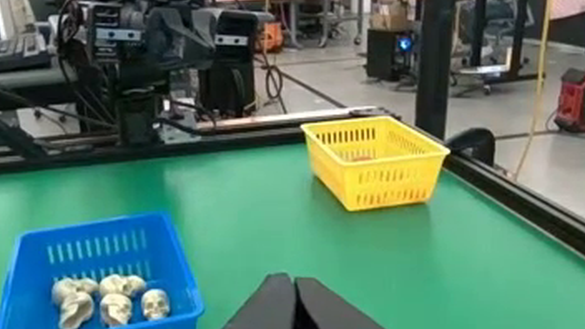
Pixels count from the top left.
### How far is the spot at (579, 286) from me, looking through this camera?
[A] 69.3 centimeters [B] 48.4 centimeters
B

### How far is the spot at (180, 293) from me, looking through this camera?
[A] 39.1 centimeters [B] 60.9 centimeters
A

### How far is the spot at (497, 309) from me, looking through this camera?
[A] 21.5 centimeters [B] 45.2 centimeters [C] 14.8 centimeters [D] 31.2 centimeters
B

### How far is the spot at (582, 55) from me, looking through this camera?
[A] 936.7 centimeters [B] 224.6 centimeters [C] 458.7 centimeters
C

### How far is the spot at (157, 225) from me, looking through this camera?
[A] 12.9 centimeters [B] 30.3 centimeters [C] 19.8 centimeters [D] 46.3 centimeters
D

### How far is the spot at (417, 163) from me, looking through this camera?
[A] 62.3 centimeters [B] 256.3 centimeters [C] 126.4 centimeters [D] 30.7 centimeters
A

